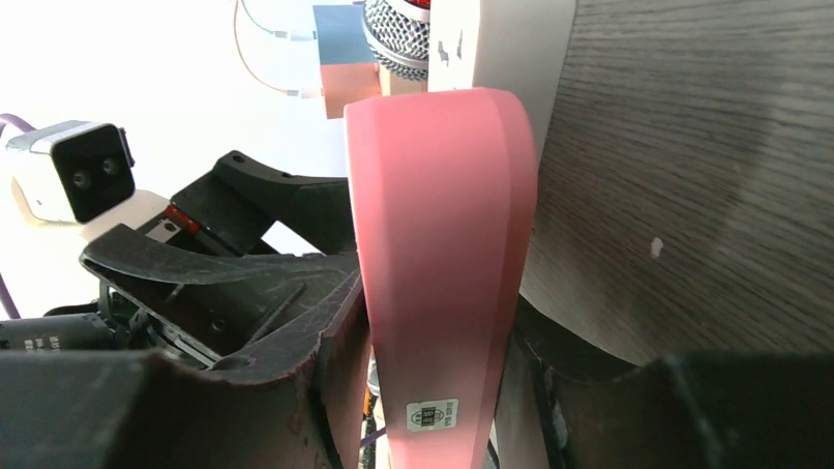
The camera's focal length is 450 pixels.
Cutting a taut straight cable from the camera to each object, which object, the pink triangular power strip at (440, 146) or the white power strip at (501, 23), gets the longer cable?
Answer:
the white power strip
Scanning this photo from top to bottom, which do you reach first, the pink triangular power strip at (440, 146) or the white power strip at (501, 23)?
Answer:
the white power strip
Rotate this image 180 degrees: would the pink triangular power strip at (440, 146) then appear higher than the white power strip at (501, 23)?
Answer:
yes
